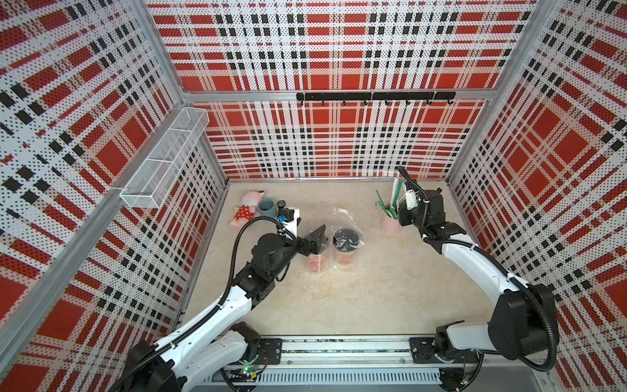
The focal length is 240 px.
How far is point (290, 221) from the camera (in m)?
0.633
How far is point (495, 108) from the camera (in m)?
0.933
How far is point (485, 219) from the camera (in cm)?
101.9
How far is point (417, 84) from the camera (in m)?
0.900
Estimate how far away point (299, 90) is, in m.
0.910
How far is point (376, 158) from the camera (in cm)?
120.9
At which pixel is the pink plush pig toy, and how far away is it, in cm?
(243, 214), 102.0 cm
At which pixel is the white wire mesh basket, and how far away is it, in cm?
(164, 158), 77.5 cm
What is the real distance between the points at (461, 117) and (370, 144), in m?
0.388
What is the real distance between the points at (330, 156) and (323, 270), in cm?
56.5
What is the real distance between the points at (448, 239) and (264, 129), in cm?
85.2
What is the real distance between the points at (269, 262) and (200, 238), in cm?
65.2
